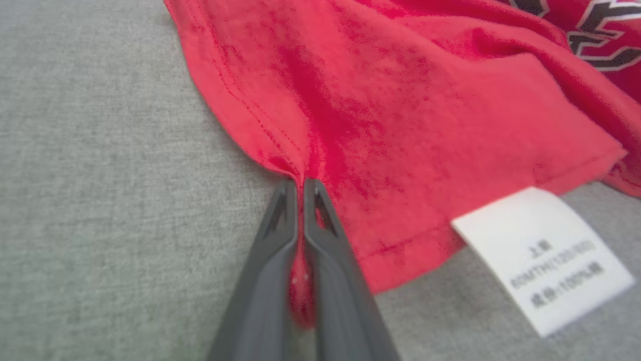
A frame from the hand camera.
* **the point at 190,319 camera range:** 0.081 m.
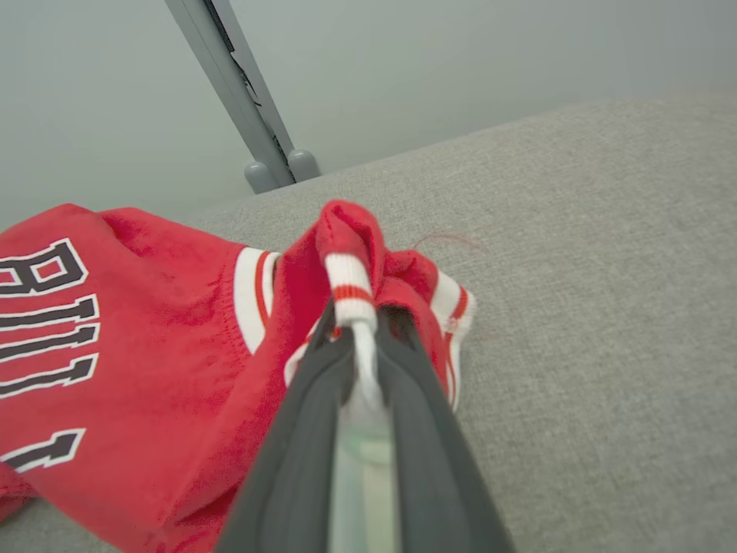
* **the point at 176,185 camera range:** 0.575 m.
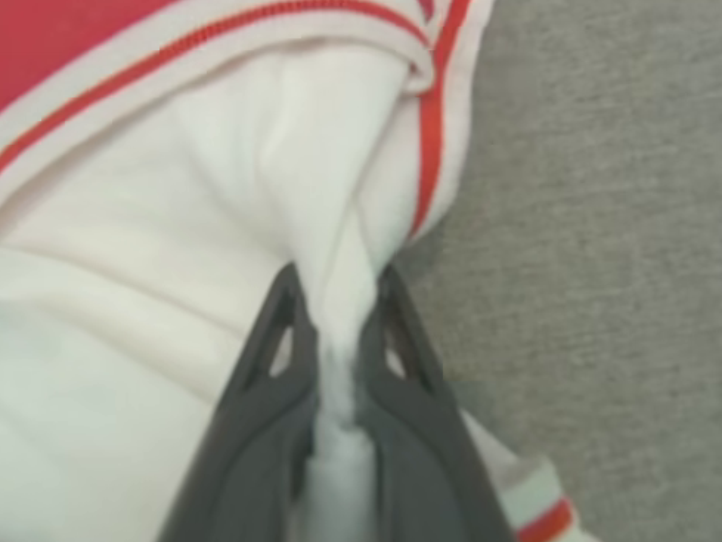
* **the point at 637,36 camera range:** 0.140 m.
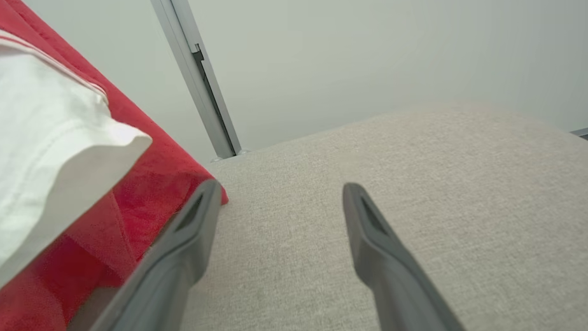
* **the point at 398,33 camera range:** 0.664 m.
